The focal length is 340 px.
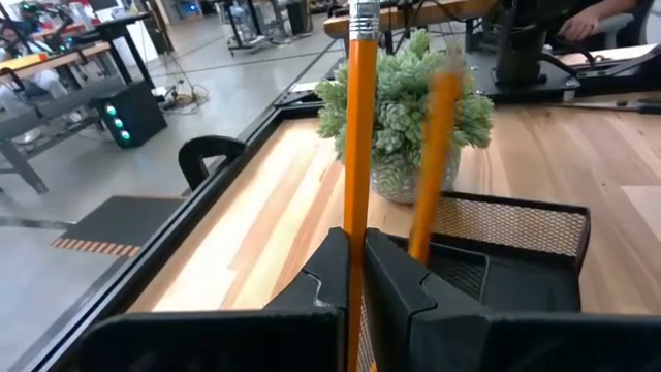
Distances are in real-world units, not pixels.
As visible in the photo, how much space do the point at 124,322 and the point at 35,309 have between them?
2232 millimetres

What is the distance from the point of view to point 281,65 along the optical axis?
182.01 inches

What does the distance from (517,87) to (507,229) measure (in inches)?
11.59

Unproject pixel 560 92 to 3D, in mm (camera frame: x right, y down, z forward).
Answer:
(297, -126, 432)

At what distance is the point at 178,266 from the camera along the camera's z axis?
1.069 feet

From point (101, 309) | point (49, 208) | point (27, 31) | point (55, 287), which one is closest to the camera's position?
point (101, 309)

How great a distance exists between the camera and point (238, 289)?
0.29 m

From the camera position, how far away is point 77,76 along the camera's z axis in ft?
10.57

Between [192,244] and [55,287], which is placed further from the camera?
[55,287]

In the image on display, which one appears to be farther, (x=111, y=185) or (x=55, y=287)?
(x=111, y=185)

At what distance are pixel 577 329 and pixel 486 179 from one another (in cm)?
33.7

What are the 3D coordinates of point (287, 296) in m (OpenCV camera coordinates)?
(-0.009, 0.020, 0.064)

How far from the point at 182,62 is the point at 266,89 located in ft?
6.96

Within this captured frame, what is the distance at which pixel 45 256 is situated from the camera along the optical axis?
6.532 ft

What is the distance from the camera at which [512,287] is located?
234 mm

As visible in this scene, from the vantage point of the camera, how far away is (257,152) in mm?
501

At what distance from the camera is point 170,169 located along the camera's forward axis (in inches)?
105.63

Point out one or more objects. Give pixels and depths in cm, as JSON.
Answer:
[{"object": "orange pencil", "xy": [357, 155], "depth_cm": 9.3}]
